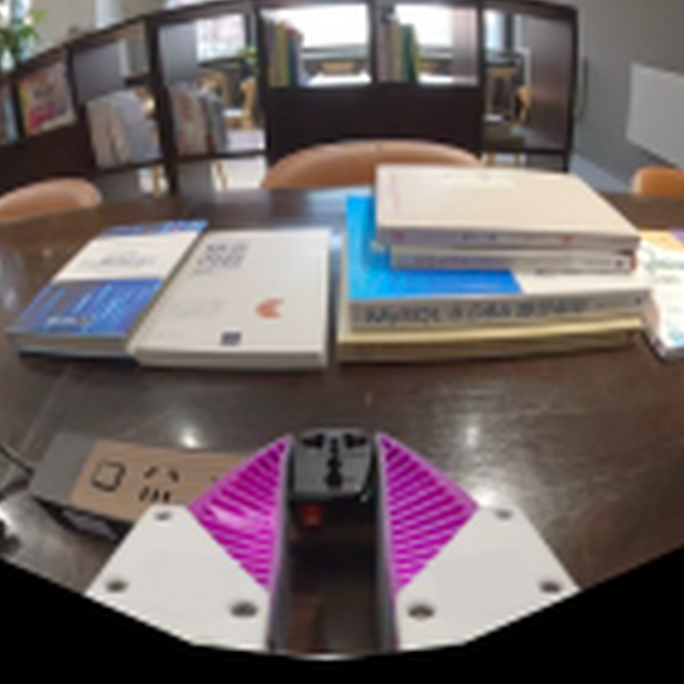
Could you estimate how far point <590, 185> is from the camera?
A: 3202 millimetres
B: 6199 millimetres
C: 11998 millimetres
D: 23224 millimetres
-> A: 3202 millimetres
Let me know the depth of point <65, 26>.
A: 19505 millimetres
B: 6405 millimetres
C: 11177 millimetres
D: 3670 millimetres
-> D: 3670 millimetres
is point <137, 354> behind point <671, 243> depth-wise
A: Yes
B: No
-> B: No
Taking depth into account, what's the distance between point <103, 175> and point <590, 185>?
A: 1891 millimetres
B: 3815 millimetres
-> B: 3815 millimetres
